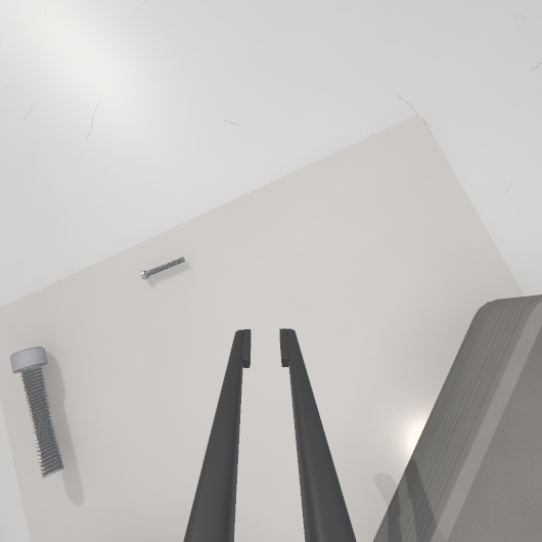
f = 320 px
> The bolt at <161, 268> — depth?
Around 0.169 m.
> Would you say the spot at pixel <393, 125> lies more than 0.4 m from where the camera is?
No
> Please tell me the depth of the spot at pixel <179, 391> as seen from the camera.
The depth is 0.162 m.
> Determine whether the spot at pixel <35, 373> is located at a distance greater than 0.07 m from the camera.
Yes
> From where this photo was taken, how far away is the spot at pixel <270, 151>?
It's roughly 0.175 m from the lens.
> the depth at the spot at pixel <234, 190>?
Maybe 0.175 m.
